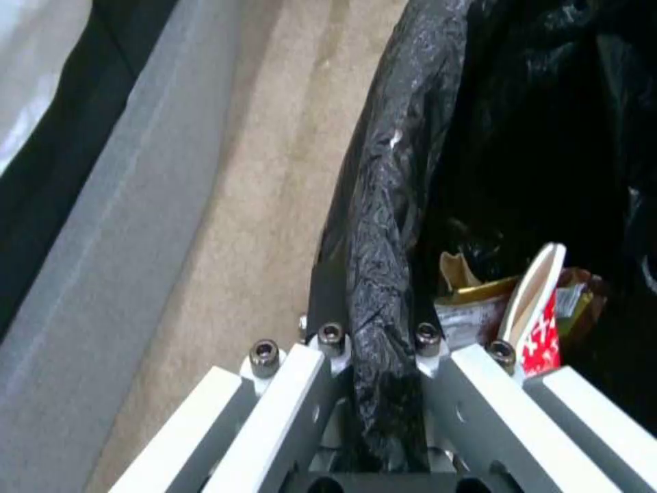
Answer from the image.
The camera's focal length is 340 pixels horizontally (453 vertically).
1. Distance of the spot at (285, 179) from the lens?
60 cm
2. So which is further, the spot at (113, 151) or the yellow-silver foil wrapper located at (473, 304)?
The spot at (113, 151)
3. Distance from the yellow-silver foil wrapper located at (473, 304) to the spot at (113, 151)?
42 cm
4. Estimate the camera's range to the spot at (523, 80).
17 cm
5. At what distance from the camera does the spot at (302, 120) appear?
65 cm
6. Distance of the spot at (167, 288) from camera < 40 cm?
No
